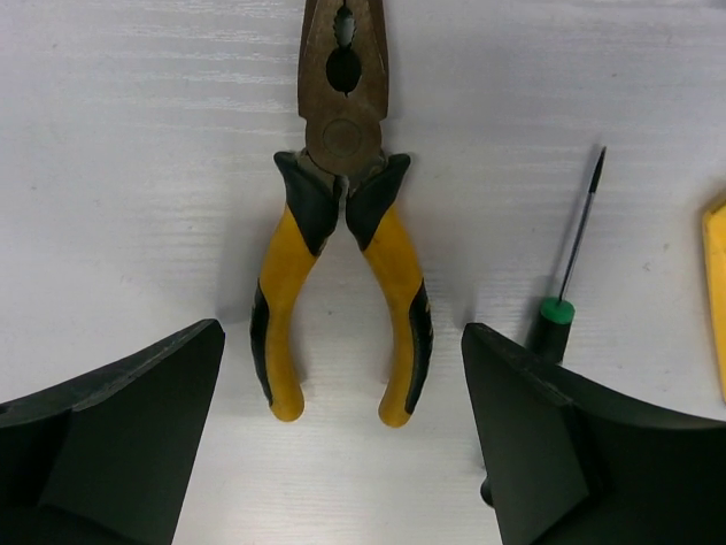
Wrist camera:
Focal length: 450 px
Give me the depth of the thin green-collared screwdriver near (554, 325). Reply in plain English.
Measured from the camera, the thin green-collared screwdriver near (554, 325) is 14.0 centimetres away.
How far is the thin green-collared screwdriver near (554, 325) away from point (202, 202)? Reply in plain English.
The thin green-collared screwdriver near (554, 325) and point (202, 202) are 11.2 centimetres apart.
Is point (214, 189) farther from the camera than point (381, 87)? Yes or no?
yes
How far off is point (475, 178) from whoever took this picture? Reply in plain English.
Relative to the camera, point (475, 178) sits at a depth of 12.2 centimetres.
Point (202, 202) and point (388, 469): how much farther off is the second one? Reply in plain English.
Point (388, 469) sits deeper in the scene than point (202, 202), by 6.7 centimetres.
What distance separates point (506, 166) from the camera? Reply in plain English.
The estimated depth of point (506, 166) from the camera is 12.0 centimetres.
